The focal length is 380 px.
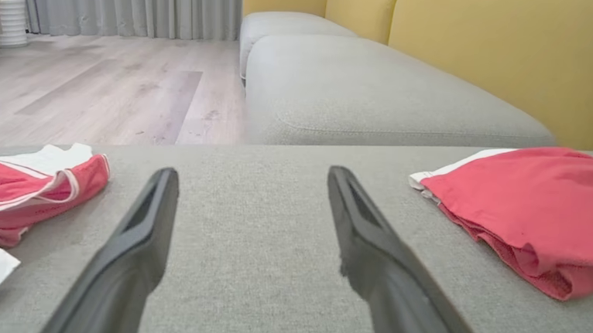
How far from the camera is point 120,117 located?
1534mm

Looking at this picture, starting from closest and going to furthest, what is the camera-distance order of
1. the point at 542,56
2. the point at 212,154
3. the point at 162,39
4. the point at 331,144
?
the point at 212,154
the point at 331,144
the point at 542,56
the point at 162,39

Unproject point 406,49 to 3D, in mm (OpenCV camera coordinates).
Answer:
(423, -459, 1505)

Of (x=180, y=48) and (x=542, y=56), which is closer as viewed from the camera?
(x=542, y=56)

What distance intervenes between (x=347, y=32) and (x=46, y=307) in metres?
1.86

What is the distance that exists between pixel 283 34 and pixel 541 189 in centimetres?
140.8

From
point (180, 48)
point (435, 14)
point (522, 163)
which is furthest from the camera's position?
point (180, 48)

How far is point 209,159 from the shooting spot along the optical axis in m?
0.42

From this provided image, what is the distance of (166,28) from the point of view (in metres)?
3.44

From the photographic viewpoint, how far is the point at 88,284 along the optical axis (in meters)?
0.06

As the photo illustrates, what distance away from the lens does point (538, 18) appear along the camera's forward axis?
0.87 m

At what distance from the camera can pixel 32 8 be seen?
123.74 inches

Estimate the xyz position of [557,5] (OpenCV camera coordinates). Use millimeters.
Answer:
(540, -336, 819)

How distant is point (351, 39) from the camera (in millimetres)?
1493

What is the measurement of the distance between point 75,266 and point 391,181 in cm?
29.4

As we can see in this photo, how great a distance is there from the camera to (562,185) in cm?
31.9

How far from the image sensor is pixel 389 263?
76mm

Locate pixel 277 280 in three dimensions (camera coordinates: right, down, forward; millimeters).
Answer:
(-13, 76, 255)

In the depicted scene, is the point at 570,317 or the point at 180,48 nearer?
the point at 570,317

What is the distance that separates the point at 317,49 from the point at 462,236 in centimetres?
98.5

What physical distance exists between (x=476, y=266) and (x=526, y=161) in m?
0.13

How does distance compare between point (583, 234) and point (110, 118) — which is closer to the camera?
point (583, 234)

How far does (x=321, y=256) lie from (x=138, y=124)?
1385 millimetres
